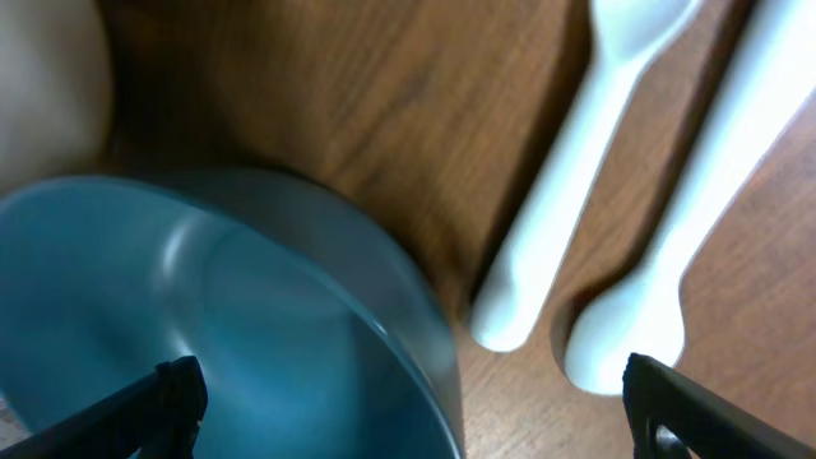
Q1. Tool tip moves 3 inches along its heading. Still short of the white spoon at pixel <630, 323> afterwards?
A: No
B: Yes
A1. A

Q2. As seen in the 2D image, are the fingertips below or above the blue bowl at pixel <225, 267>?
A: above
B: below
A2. B

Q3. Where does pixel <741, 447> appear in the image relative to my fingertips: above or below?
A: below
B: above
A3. A

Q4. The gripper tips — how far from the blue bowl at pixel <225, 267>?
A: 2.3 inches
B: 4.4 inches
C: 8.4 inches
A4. B

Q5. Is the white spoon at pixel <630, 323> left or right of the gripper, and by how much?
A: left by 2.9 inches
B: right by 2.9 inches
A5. B

